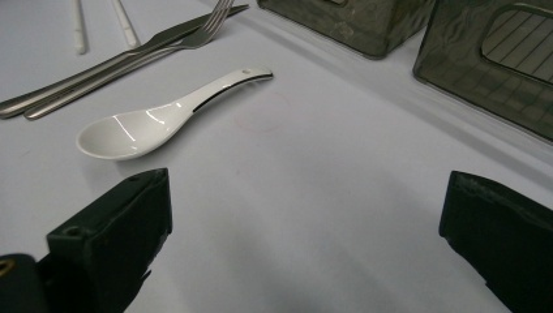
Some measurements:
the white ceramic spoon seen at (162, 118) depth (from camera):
18.7cm.
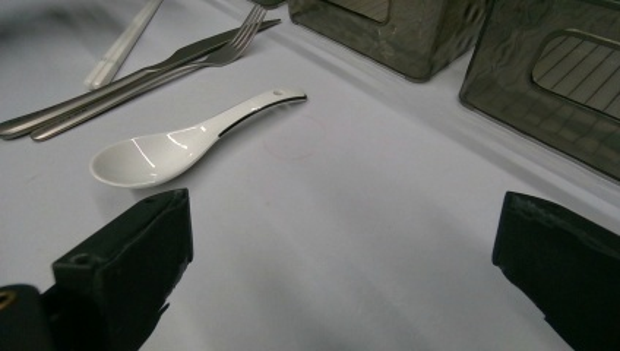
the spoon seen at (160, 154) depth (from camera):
18.6cm.
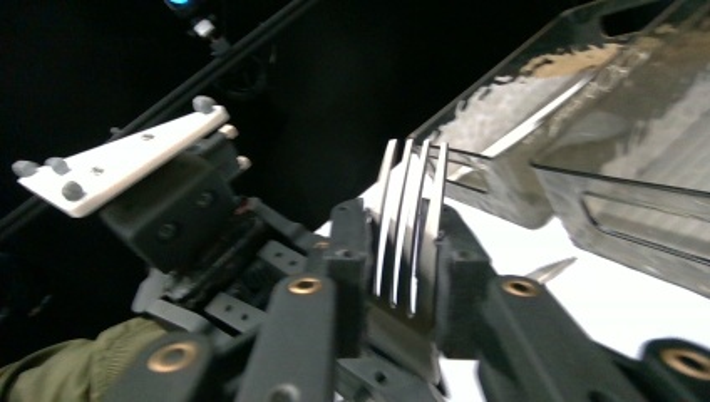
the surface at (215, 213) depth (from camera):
15.6cm.
